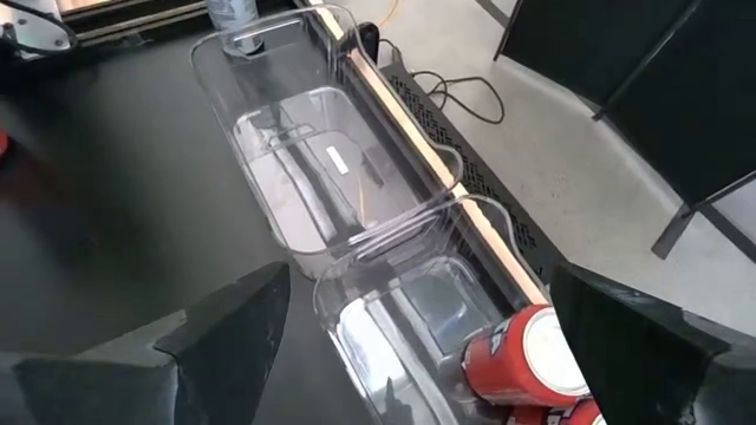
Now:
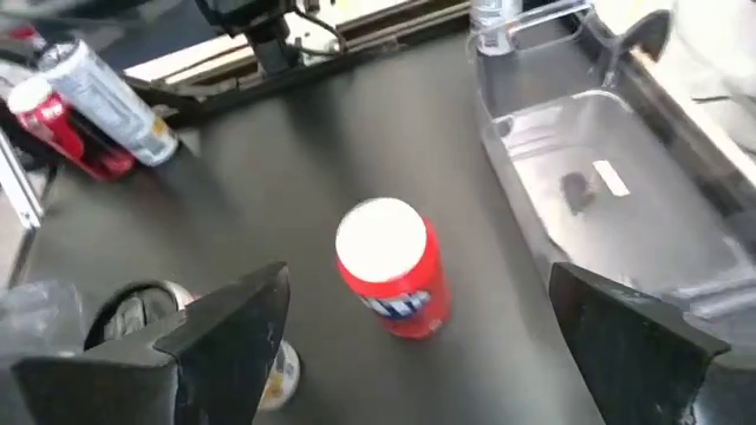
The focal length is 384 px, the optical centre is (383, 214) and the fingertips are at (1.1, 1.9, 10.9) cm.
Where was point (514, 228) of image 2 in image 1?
[261, 216]
